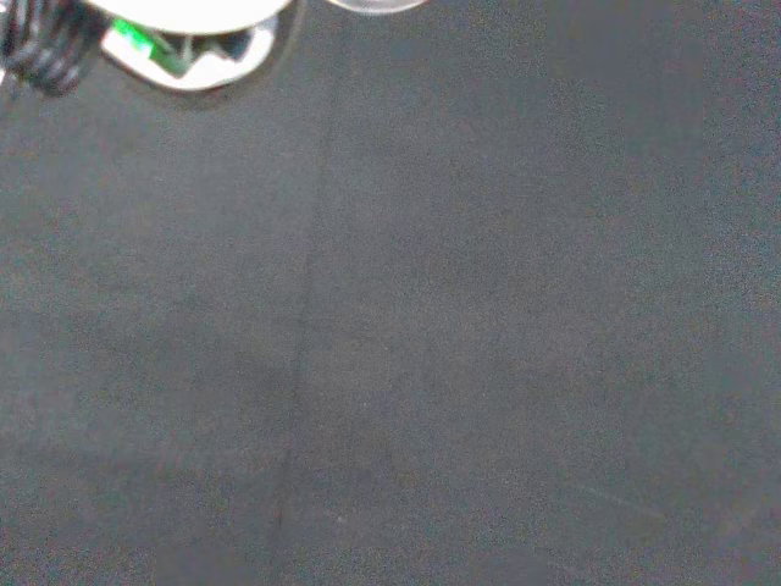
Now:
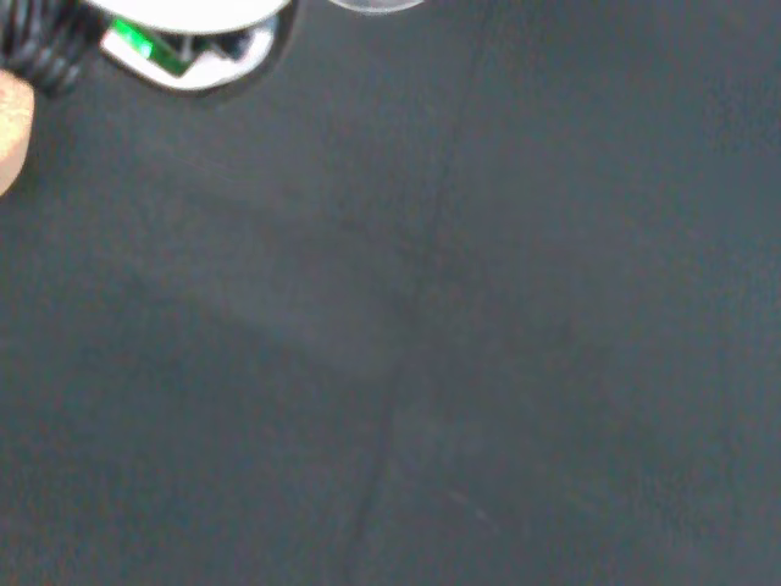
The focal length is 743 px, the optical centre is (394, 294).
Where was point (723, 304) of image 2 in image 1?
[697, 291]
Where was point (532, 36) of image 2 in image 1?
[399, 57]
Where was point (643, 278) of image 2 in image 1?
[588, 286]
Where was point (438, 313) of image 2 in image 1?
[325, 390]
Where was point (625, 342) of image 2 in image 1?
[578, 365]
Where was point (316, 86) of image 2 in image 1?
[135, 171]
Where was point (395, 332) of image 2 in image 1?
[271, 427]
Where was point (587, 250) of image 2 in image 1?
[509, 271]
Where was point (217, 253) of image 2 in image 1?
[21, 390]
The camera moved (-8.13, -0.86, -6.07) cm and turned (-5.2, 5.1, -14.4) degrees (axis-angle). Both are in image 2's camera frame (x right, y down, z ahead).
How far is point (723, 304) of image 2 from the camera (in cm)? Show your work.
Match in image 1: (697, 291)
Lens distortion: small
Corrected for the turn = (697, 291) rotated by (5.2, -5.1, 14.4) degrees = (623, 290)
Shift in x = 623 - 723 = -100 px
Pixels from centre = 623 - 394 = 229 px
Depth = (focal length · move right - pixels from centre · move ahead) / shift = (743 · (-8.13) - 229 · (-6.07)) / (-100) = (-6040.59 - (-1390.03)) / (-100) = -4650.56 / (-100) = 46.5 cm
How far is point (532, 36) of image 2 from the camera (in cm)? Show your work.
Match in image 1: (399, 57)
Lens distortion: small
Corrected for the turn = (399, 57) rotated by (5.2, -5.1, 14.4) degrees = (402, -18)
Shift in x = 402 - 532 = -130 px
Pixels from centre = 402 - 394 = 8 px
Depth = (focal length · move right - pixels from centre · move ahead) / shift = (743 · (-8.13) - 8 · (-6.07)) / (-130) = (-6040.59 - (-48.56)) / (-130) = -5992.03 / (-130) = 46.1 cm
